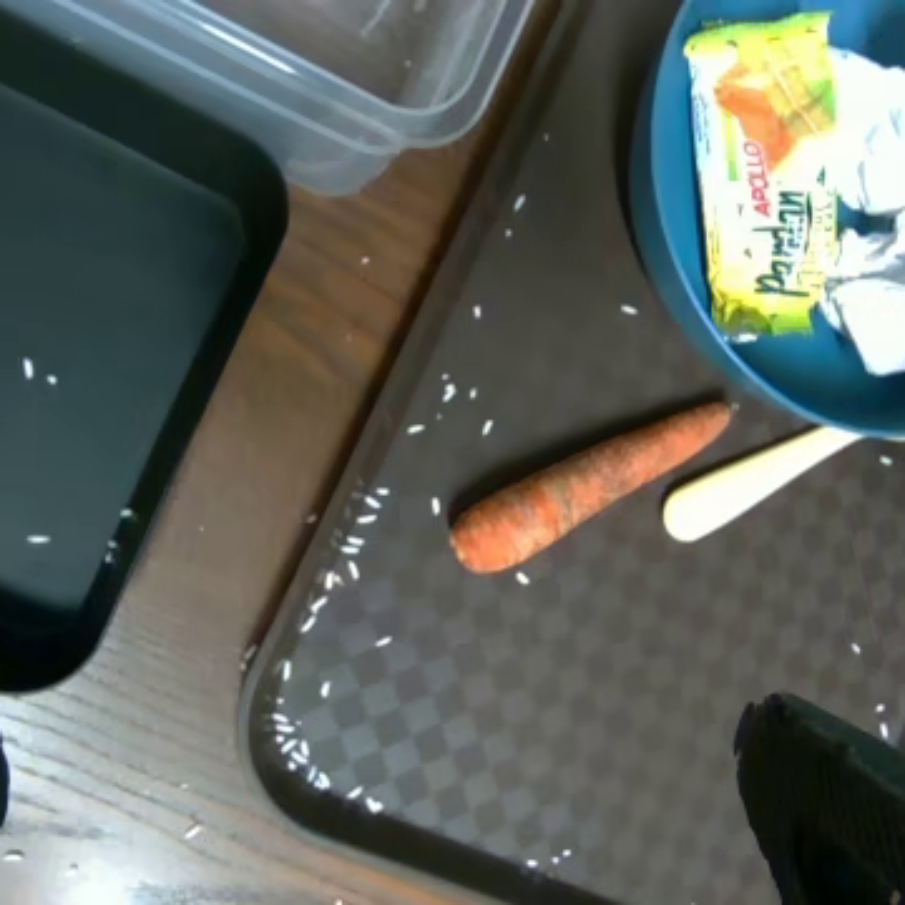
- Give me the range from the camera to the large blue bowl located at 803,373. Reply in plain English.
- It's 32.6 centimetres away.
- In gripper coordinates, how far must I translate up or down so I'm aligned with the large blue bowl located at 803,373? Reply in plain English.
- The gripper should go 4.3 centimetres down.
